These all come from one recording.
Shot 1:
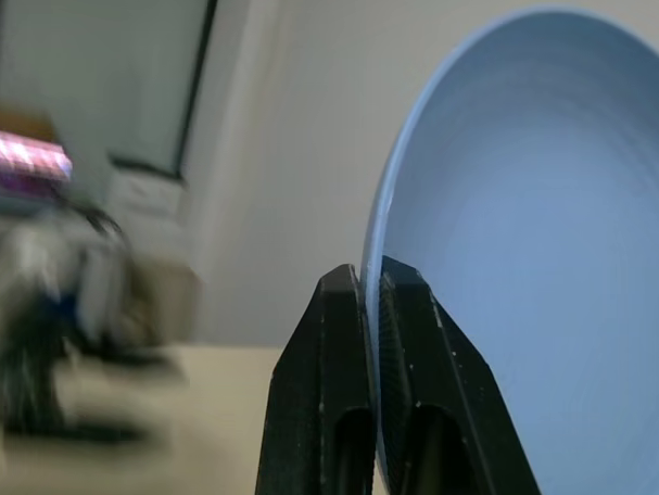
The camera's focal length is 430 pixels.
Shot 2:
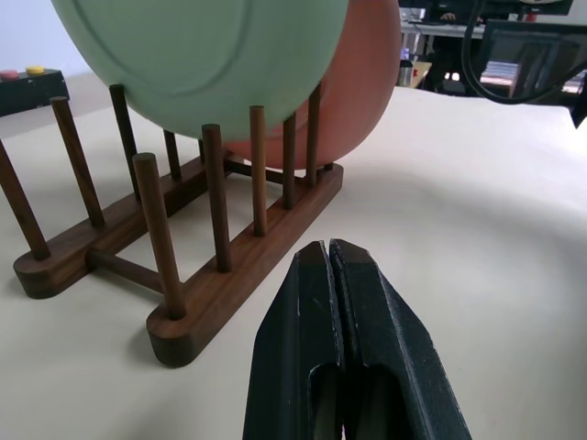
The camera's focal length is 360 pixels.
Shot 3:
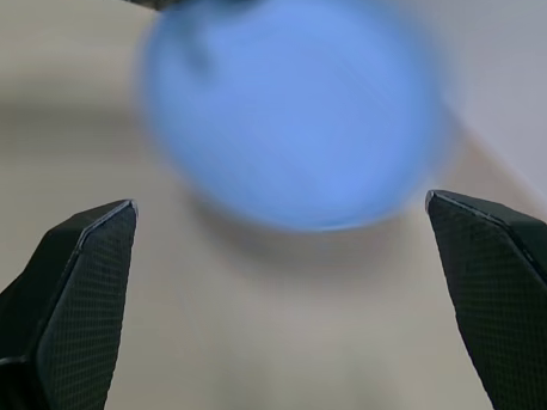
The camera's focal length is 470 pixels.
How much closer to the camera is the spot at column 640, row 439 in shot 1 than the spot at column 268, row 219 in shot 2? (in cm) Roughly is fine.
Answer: 10 centimetres
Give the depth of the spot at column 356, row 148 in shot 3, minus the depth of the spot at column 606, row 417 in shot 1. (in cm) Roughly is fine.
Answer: 15 centimetres
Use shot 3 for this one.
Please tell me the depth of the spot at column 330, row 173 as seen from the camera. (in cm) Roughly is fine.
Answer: About 28 centimetres
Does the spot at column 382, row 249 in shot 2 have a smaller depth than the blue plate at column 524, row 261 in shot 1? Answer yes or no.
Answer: No
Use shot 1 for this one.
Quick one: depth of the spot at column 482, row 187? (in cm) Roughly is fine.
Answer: About 13 centimetres
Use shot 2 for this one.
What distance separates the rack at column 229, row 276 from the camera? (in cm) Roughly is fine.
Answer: About 20 centimetres
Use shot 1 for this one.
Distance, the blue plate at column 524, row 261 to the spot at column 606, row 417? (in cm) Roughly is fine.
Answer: About 6 centimetres
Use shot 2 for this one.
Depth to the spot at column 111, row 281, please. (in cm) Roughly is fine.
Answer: About 21 centimetres
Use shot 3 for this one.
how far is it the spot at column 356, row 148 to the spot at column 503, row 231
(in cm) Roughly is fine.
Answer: About 21 centimetres
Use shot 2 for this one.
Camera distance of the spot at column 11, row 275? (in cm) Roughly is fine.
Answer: About 22 centimetres
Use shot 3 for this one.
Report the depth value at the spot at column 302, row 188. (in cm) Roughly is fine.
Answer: About 27 centimetres
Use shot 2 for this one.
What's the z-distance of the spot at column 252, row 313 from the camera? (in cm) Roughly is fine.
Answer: About 20 centimetres
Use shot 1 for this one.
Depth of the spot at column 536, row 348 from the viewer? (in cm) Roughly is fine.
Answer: About 13 centimetres
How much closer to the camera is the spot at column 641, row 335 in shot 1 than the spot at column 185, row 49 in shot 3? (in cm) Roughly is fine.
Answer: 14 centimetres
